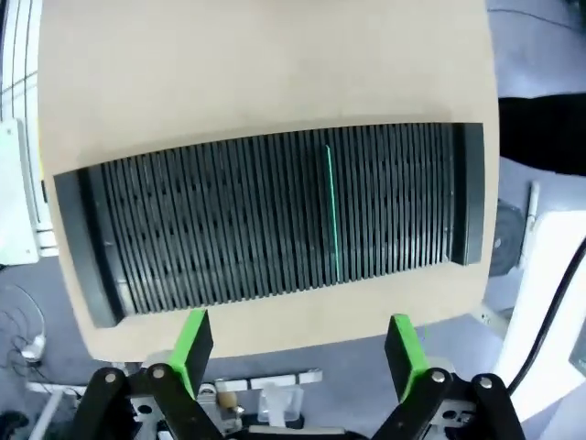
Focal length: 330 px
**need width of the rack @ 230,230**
0.175 m

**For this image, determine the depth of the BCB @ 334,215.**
0.352 m

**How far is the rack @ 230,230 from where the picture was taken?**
0.342 m

